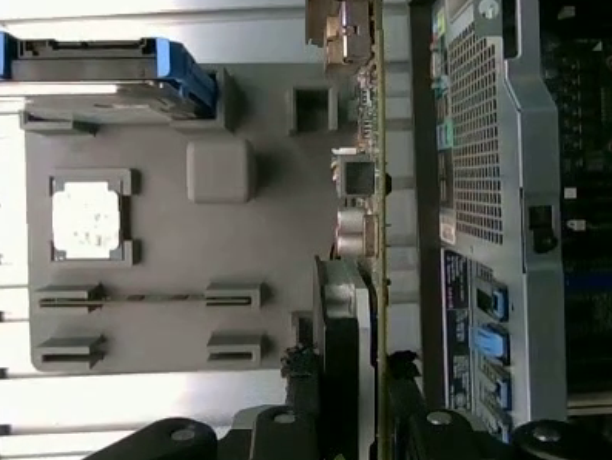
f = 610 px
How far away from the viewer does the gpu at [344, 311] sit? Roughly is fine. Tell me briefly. Close to 0.14 metres.
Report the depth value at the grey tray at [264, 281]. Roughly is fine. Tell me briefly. The grey tray at [264, 281] sits about 0.42 metres away.
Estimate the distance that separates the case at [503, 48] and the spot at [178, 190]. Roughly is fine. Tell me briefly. Straight line: 0.24 metres.
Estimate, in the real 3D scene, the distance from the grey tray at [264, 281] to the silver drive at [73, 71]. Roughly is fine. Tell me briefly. Close to 0.20 metres.
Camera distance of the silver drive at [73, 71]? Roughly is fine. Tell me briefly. 0.26 metres.
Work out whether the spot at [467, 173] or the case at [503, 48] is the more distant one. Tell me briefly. The spot at [467, 173] is farther.
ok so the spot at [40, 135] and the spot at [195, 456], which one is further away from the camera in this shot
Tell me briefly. It's the spot at [40, 135].
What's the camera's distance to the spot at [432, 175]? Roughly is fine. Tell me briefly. It's about 0.40 metres away.
